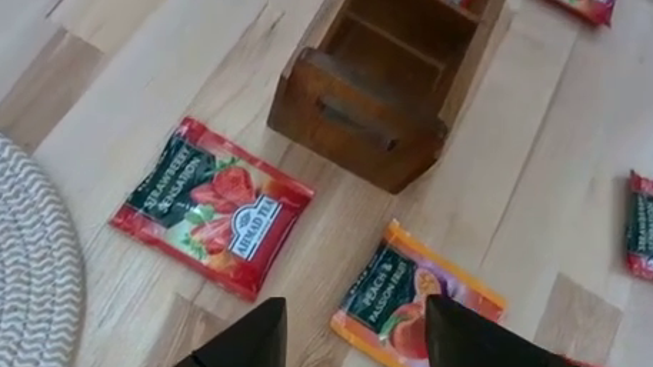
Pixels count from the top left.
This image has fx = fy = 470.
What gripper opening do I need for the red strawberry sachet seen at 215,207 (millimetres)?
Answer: about 71 mm
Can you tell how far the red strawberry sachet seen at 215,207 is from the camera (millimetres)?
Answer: about 220 mm
